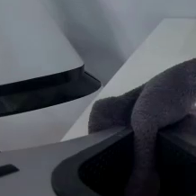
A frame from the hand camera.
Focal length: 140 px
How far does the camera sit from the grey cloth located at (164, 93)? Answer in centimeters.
Its depth is about 9.2cm.

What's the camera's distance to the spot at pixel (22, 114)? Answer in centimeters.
The spot at pixel (22, 114) sits about 27.5cm away.

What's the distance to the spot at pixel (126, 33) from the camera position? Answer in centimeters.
I'd estimate 34.8cm.

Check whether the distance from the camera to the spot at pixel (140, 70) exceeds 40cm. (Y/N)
N

